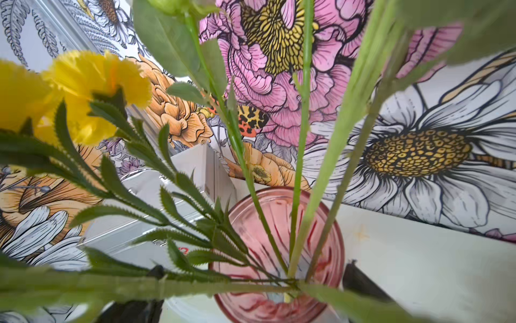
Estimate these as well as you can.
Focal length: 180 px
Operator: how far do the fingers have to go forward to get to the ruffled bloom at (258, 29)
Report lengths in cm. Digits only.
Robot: 21.3
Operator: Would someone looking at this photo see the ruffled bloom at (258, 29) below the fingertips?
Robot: no
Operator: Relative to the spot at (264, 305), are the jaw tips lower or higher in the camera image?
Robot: higher
